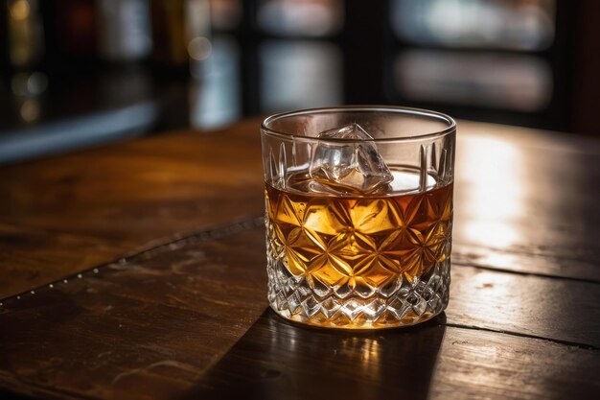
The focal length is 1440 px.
Between the glass base at (x=355, y=305) and the spot at (x=218, y=259), what's closest to the camera?
glass base at (x=355, y=305)
Depth to the amber liquid at (x=354, y=251), please. Give it in mm.
619
need distance the glass base at (x=355, y=305) to the ice cube at (x=348, y=162)
Give it in mm.
62
Is the glass rim at (x=362, y=109) in excess of 300mm from the lens? (Y/N)
Y.
